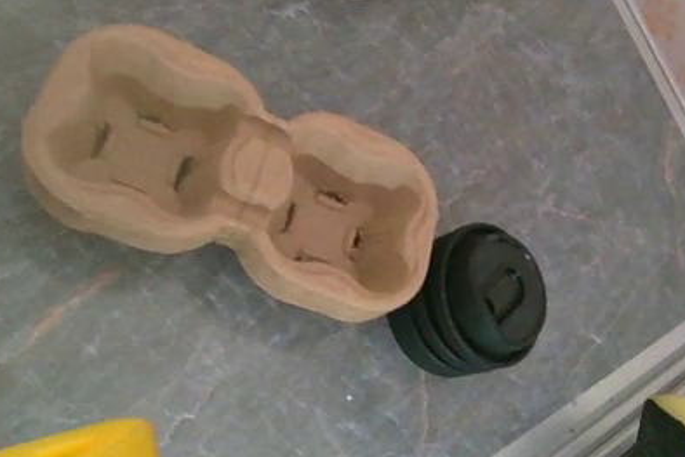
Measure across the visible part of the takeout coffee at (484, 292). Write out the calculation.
Actual span ≈ 9.8 cm
Edges: (433, 374), (517, 240)
Span in the image = √((517 - 433)² + (374 - 240)²) = 158 px
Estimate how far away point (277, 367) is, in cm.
39.1
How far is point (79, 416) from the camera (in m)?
0.34
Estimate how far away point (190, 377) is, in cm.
36.6
